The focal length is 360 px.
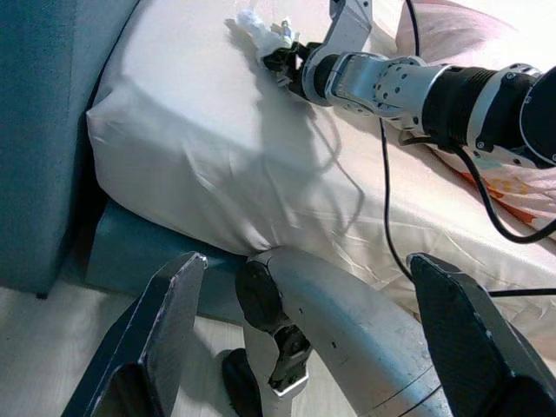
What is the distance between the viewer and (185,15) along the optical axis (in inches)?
18.82

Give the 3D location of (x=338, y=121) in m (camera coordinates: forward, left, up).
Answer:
(0.476, -0.076, 0.116)

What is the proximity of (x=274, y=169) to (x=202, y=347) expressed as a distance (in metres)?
0.45

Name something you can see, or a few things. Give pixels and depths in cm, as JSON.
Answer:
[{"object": "pink patterned cloth", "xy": [452, 22], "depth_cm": 55.5}]

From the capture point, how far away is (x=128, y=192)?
40.3cm

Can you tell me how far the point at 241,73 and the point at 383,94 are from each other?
20.2 cm

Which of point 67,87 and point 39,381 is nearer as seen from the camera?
point 67,87

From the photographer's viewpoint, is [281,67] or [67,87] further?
[281,67]

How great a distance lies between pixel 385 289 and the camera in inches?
19.84

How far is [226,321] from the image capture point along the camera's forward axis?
661 mm

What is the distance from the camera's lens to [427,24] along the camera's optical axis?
594mm

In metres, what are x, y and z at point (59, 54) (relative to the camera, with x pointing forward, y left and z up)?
(0.262, 0.166, 0.114)

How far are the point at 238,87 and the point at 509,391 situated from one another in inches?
16.42

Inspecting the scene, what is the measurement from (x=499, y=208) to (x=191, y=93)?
465 mm

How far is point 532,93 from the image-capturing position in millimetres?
224

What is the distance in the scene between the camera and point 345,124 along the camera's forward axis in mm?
478

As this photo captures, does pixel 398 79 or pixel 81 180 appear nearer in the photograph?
pixel 398 79

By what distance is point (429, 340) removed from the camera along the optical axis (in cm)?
9.5
